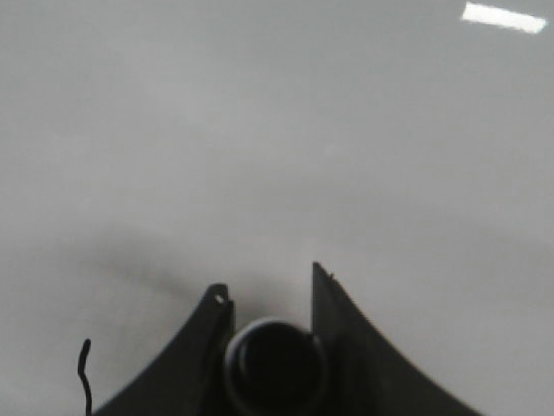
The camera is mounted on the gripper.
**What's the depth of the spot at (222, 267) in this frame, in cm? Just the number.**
18.4

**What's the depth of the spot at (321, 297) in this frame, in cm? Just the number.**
11.7

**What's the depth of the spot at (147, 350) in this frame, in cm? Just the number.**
20.2

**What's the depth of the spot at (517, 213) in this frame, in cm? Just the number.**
16.7

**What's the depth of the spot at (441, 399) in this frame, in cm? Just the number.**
7.1

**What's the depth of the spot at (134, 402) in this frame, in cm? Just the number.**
7.0

